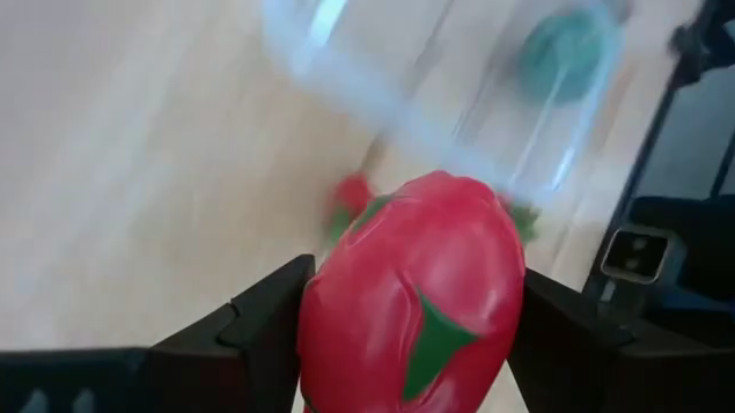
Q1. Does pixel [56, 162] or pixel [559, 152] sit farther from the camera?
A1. Pixel [559, 152].

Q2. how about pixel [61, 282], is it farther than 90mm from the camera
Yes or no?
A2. Yes.

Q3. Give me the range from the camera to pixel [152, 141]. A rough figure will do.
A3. 201mm.

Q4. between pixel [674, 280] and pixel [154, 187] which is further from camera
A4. Pixel [674, 280].

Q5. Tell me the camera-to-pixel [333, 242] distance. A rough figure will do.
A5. 239mm.

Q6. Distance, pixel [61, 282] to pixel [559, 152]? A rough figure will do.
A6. 347mm.

